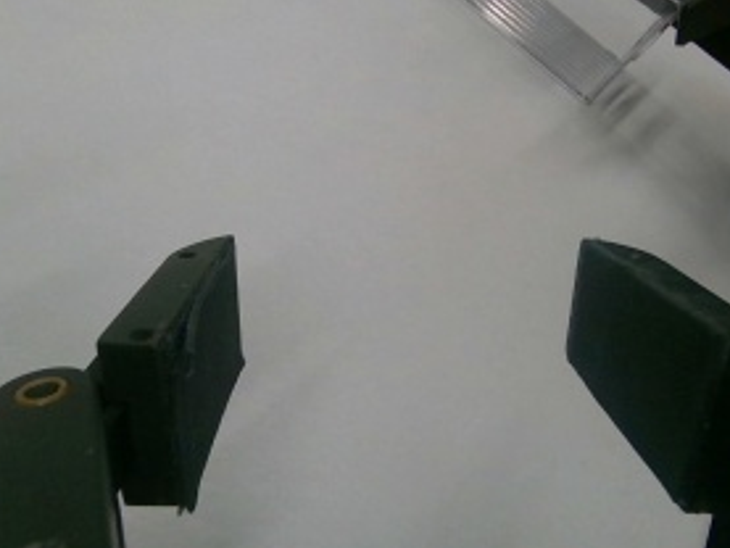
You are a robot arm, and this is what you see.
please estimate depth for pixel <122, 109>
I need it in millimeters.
205 mm

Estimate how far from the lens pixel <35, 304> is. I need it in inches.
6.0 in

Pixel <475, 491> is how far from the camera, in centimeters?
18.1 cm

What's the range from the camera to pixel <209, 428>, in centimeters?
8.9 cm

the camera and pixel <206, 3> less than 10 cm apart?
No

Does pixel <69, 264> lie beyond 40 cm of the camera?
No

